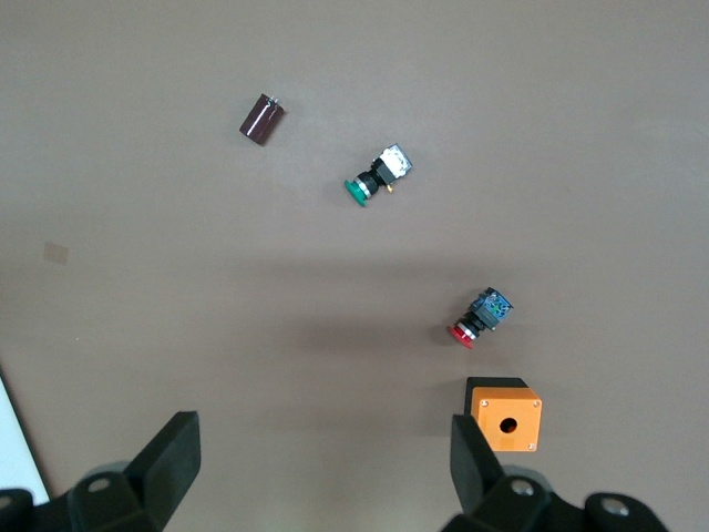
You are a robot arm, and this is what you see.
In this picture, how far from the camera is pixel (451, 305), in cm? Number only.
56
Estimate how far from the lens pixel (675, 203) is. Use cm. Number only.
54
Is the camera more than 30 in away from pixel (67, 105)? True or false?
false
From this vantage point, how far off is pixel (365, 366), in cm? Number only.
58
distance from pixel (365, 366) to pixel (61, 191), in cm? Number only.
45
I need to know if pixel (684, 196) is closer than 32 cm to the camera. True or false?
false
